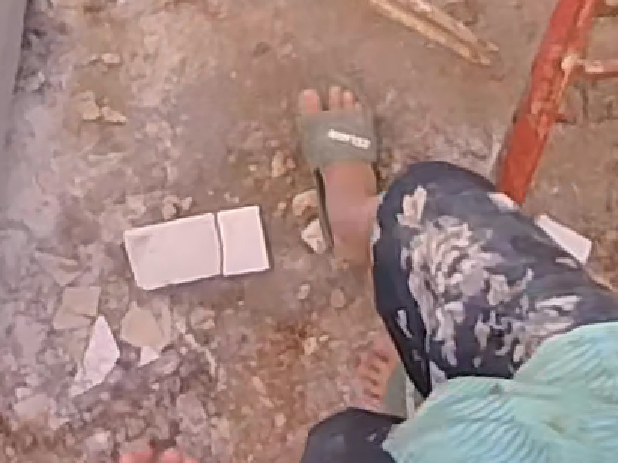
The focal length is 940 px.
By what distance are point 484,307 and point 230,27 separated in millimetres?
813

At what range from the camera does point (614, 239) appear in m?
1.493

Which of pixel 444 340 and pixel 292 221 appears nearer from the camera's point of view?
pixel 444 340

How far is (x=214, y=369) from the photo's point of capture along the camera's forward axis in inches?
59.62

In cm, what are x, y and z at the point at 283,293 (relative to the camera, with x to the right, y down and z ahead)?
(-3.9, 9.7, 145.4)

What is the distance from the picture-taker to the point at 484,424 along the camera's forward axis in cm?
57.7

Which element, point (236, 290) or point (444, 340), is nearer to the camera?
point (444, 340)

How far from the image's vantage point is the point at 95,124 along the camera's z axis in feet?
4.581

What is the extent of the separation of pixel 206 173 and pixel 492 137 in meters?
0.431

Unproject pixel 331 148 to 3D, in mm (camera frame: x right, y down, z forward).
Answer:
(31, -113, 1275)

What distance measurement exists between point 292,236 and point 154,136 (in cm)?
25.5

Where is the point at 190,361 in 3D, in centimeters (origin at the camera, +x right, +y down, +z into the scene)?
(-19.0, 20.9, 151.2)

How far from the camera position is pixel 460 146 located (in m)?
1.413

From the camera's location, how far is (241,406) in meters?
1.519

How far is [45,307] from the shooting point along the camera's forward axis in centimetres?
147.8

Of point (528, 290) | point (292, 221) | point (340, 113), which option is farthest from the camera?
point (292, 221)

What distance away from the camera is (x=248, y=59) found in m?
1.397

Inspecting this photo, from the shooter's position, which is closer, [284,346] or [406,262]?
[406,262]

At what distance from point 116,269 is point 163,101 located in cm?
27.0

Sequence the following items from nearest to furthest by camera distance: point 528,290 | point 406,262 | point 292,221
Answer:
point 528,290
point 406,262
point 292,221

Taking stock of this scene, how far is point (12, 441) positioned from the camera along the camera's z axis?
1.524 metres

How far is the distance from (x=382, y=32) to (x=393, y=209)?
0.603m

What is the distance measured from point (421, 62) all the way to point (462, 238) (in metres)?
0.683
